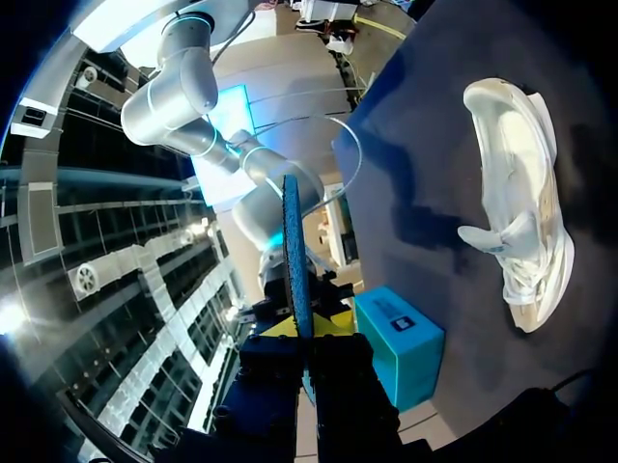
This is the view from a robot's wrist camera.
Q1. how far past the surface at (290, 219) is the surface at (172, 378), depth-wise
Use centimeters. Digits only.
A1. 291.7

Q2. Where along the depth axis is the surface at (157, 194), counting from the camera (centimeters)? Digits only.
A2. 429.0

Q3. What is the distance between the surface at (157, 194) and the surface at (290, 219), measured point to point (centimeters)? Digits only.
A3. 588.1

